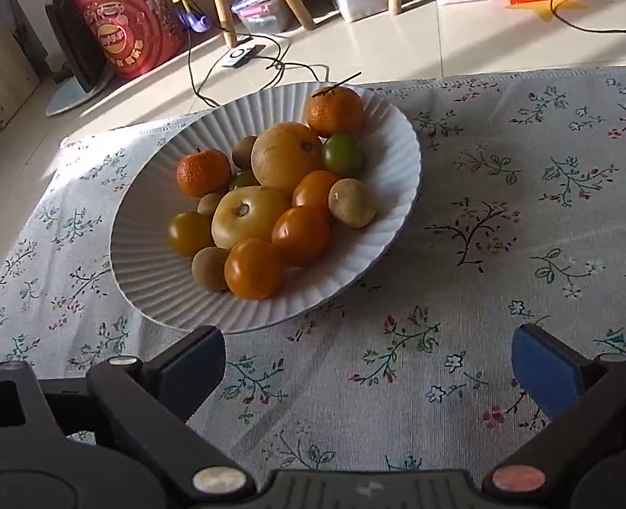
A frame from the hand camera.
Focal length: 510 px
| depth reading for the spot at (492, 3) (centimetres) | 103.3 |
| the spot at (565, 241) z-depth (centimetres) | 25.5 |
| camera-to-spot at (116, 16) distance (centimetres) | 121.9 |
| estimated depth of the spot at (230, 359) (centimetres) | 28.3 |
